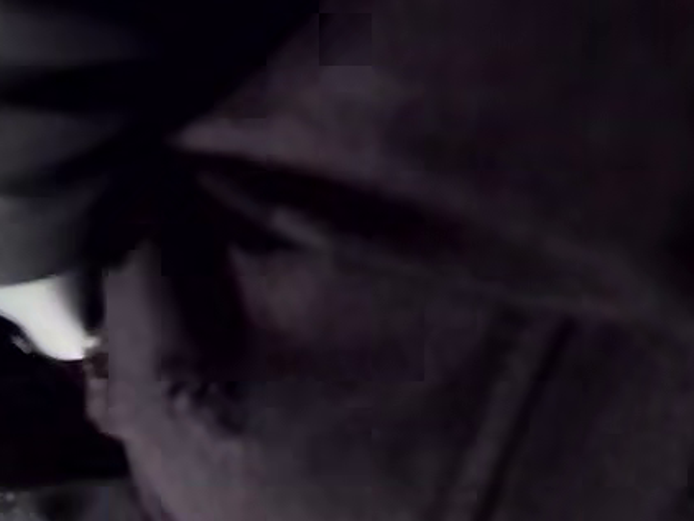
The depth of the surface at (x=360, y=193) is 2.8 in.
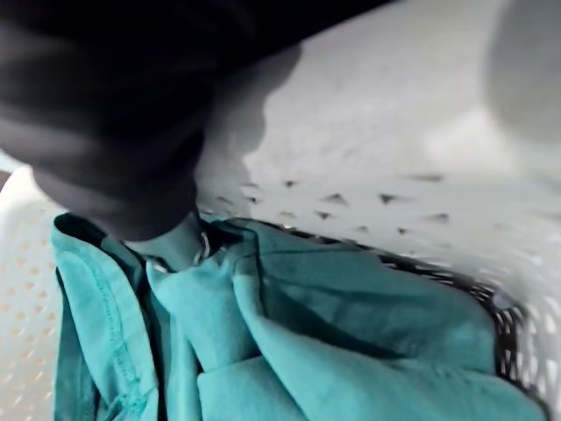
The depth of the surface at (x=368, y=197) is 2.9 in.
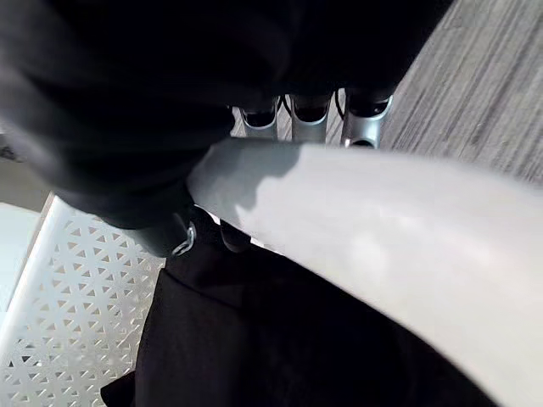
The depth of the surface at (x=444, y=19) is 23.0 in.
